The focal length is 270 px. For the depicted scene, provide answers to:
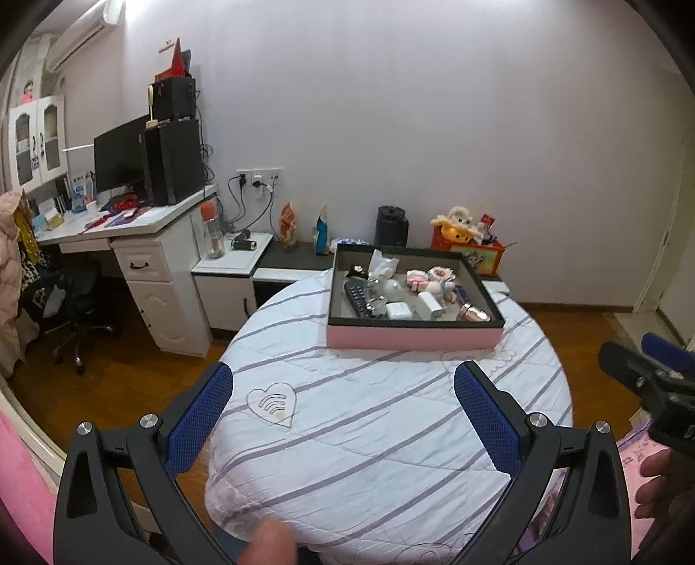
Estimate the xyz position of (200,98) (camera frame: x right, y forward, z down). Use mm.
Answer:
(-713, 966, -946)

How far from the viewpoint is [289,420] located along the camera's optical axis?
11.31 inches

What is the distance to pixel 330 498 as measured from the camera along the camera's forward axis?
211 millimetres

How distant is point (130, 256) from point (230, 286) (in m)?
0.481

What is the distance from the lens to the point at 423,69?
34.76 inches

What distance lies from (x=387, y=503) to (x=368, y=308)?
0.289m

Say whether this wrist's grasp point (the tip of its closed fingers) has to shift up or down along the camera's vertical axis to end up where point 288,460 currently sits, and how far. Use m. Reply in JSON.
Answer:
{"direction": "down", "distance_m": 0.157}

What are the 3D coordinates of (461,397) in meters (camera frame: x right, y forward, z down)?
(0.051, 0.097, 0.047)

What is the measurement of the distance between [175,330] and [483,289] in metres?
1.251

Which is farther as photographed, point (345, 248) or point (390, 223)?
point (390, 223)

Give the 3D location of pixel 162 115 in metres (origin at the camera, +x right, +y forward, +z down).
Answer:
(-0.753, 0.769, -0.719)

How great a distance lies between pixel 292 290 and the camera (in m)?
0.511

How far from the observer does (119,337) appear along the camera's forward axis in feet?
4.032

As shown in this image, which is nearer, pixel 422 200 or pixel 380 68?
pixel 380 68

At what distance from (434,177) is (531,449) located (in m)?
1.327

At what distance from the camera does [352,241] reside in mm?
1344

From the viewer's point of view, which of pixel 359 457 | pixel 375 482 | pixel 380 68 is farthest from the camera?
pixel 380 68

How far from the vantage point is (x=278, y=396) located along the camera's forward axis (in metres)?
0.315

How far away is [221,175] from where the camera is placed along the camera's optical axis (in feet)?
3.977

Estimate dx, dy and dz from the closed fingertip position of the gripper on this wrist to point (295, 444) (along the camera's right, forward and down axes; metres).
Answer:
(-0.052, 0.132, 0.145)

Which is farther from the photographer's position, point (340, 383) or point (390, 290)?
point (390, 290)

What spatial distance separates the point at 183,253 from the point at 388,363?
3.325 feet

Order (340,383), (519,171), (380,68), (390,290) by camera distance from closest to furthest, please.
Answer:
(340,383) → (390,290) → (380,68) → (519,171)

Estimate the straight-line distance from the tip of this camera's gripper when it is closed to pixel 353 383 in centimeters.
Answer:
23.1

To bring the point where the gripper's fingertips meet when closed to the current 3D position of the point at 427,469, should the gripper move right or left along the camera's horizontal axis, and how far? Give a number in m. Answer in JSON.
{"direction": "right", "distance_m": 0.097}

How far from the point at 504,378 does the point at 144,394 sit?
4.648ft

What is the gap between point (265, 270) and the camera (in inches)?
45.15
